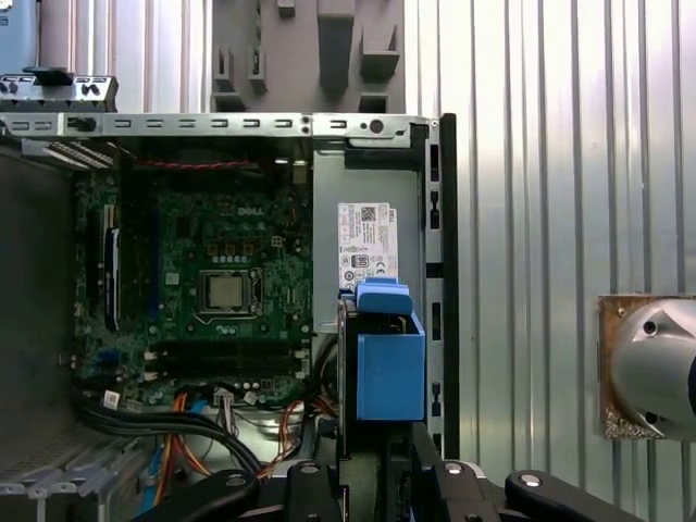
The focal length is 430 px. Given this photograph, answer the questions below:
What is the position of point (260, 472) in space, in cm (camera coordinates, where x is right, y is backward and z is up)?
(-7.5, -36.6, -17.7)

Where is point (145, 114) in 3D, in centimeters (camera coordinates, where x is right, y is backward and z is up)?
(-13.9, -29.2, 10.4)

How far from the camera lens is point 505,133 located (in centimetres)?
47.8

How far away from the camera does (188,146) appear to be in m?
0.304

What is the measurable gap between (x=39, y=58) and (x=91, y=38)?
0.058 metres

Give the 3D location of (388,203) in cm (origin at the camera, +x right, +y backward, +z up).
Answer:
(2.9, -31.2, 4.5)

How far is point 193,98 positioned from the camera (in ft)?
1.527

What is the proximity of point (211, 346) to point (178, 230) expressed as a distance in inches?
4.89

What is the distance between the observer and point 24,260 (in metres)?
0.369

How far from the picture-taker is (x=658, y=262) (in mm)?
481

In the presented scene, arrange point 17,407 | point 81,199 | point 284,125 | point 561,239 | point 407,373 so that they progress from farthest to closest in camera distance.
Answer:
1. point 561,239
2. point 81,199
3. point 17,407
4. point 284,125
5. point 407,373

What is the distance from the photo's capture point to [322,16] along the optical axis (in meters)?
0.328

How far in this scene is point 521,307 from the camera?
1.557 feet

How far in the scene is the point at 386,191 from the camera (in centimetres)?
31.2

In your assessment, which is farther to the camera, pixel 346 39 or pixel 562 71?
pixel 562 71

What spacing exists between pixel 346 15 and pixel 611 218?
362mm

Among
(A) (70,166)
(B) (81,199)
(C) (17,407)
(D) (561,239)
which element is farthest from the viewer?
(D) (561,239)

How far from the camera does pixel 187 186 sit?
37.4 cm

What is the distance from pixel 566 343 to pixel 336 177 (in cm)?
33.5

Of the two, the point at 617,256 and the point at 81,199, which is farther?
the point at 617,256

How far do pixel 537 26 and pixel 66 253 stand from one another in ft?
1.852

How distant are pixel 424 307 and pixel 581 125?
33.2 cm
